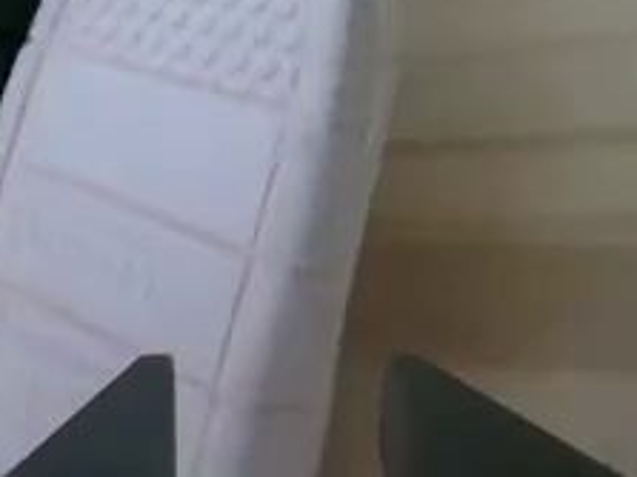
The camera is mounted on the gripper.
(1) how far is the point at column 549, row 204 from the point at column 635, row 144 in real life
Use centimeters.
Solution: Roughly 2.1 cm.
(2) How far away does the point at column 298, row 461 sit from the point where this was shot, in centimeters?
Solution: About 17.7 cm.
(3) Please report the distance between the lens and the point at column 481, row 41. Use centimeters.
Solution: 22.1 cm from the camera.
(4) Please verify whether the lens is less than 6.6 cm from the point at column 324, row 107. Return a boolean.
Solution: false
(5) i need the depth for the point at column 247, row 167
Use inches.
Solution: It's roughly 6.5 in from the lens.
